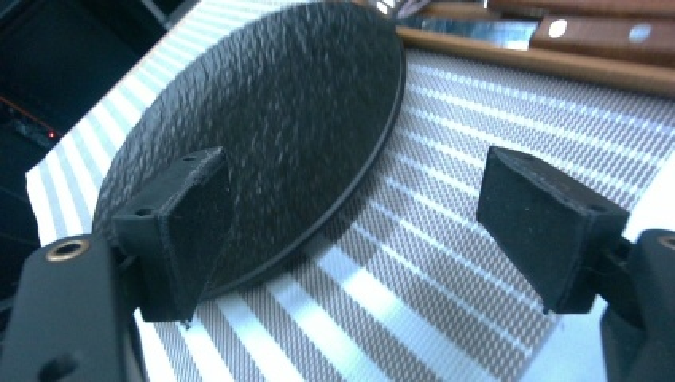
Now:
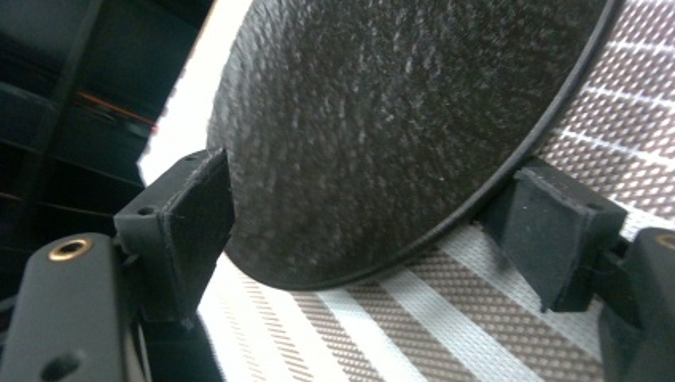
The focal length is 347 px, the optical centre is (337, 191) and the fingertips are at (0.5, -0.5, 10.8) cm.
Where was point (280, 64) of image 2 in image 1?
[194, 125]
